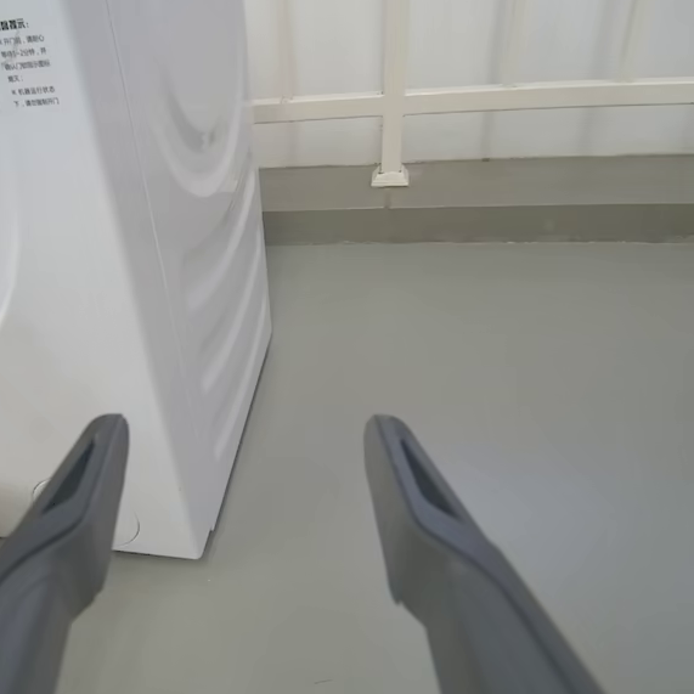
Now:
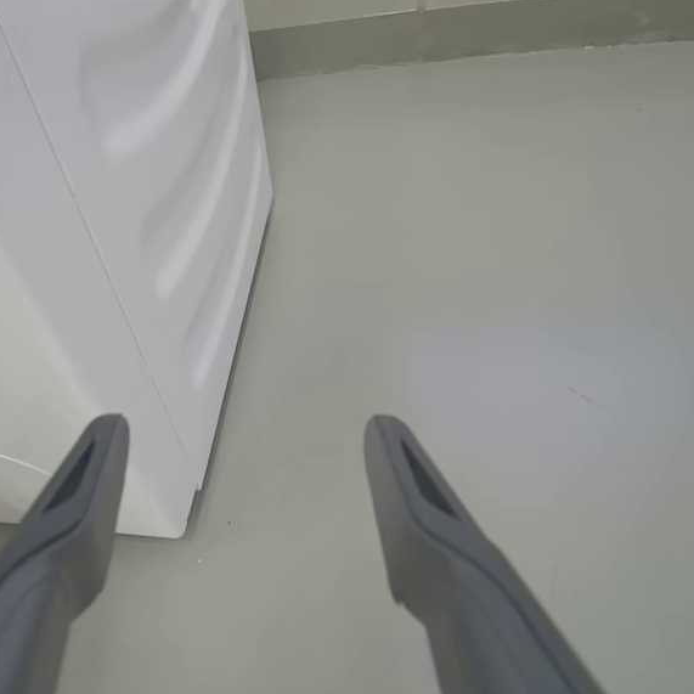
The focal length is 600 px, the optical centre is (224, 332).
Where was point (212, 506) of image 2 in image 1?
[220, 543]
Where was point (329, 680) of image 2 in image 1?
[298, 655]
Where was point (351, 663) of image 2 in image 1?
[313, 645]
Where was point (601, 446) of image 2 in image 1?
[489, 517]
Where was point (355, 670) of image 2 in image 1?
[315, 649]
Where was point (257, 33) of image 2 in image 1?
[267, 212]
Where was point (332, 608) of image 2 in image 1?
[301, 611]
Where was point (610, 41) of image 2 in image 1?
[527, 239]
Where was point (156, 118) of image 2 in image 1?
[211, 282]
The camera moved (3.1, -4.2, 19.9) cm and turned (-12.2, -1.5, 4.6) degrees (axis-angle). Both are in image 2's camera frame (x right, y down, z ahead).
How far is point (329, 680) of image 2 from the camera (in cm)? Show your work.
Match in image 1: (298, 655)
Lens distortion: small
Without the rotation = (298, 655) rotated by (12.2, 1.5, -4.6) degrees = (326, 499)
Shift in y = 499 - 680 = -181 px
Pixels from centre = 499 - 332 = 167 px
Depth = (focal length · move down - pixels from centre · move ahead) / shift = (600 · (-4.2) - 167 · 19.9) / (-181) = (-2520 - 3323.3) / (-181) = -5843.3 / (-181) = 32.3 cm
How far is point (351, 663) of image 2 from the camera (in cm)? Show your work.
Match in image 1: (313, 645)
Lens distortion: small
Without the rotation = (313, 645) rotated by (12.2, 1.5, -4.6) degrees = (340, 490)
Shift in y = 490 - 663 = -173 px
Pixels from centre = 490 - 332 = 158 px
Depth = (focal length · move down - pixels from centre · move ahead) / shift = (600 · (-4.2) - 158 · 19.9) / (-173) = (-2520 - 3144.2) / (-173) = -5664.2 / (-173) = 32.7 cm
